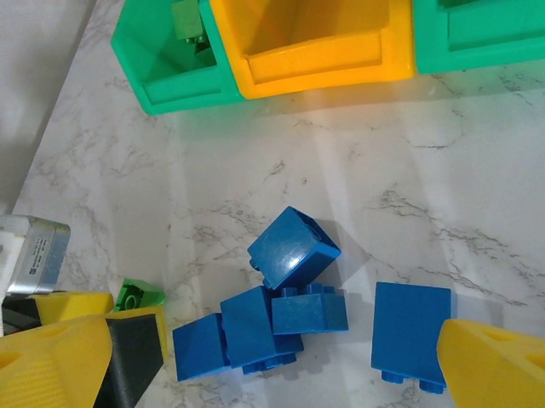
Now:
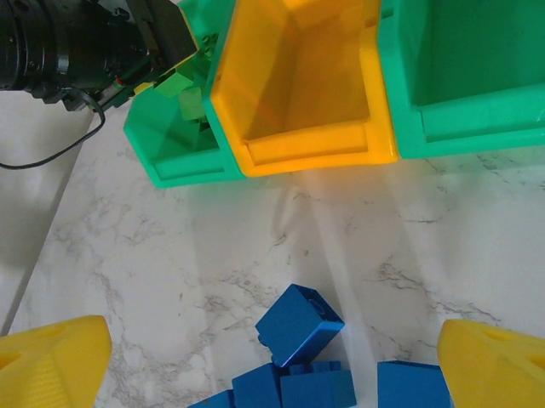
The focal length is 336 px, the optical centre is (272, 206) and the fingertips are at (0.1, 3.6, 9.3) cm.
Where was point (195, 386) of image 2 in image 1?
[182, 315]
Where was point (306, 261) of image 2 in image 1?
[304, 189]
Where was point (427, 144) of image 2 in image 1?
[450, 53]
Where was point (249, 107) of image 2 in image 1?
[252, 18]
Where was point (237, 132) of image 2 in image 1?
[237, 44]
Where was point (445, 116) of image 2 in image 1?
[475, 18]
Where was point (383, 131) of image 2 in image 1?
[402, 38]
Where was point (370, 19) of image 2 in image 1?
out of view
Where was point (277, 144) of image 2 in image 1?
[281, 57]
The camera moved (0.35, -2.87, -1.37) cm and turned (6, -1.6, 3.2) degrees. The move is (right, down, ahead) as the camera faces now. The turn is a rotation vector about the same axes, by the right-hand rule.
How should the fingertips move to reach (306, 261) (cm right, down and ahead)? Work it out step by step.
In image 1: (304, 189)
Lens distortion: small
Corrected for the turn = (304, 189) rotated by (-6, 1.6, -3.2) degrees = (313, 222)
Disparity in y = 222 − 261 = -39 px
Pixels from centre = 222 − 206 = 16 px
Depth = (focal length × move down − pixels from centre × move ahead) ÷ disparity = (336 × (-2.87) − 16 × (-1.37)) ÷ (-39) = (-964.32 − (-21.92)) ÷ (-39) = -942.4 ÷ (-39) = 24.2 cm
Right of the camera = (x − centre x) × depth ÷ focal length = (306 − 272) × 24.2 ÷ 336 = 2.4 cm
Down from the camera = (y − centre y) × depth ÷ focal length = (261 − 206) × 24.2 ÷ 336 = 4.0 cm
From the fingertips = (right, down, depth) − fingertips = (2.4, 4.0, 24.2) − (0.1, 3.6, 9.3) = (2.3, 0.4, 14.9) cm
Would the fingertips close on that exact spot? no
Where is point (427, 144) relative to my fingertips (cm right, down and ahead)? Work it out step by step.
In image 1: (450, 53)
Lens distortion: small
Corrected for the turn = (450, 53) rotated by (-6, 1.6, -3.2) degrees = (447, 82)
Disparity in y = 82 − 144 = -62 px
Pixels from centre = 82 − 206 = -124 px
Depth = (focal length × move down − pixels from centre × move ahead) ÷ disparity = (336 × (-2.87) − (-124) × (-1.37)) ÷ (-62) = (-964.32 − 169.88) ÷ (-62) = -1134.2 ÷ (-62) = 18.3 cm
Right of the camera = (x − centre x) × depth ÷ focal length = (427 − 272) × 18.3 ÷ 336 = 8.4 cm
Down from the camera = (y − centre y) × depth ÷ focal length = (144 − 206) × 18.3 ÷ 336 = -3.4 cm
From the fingertips = (right, down, depth) − fingertips = (8.4, -3.4, 18.3) − (0.1, 3.6, 9.3) = (8.3, -7.0, 9.0) cm
Would the fingertips close on that exact spot? no
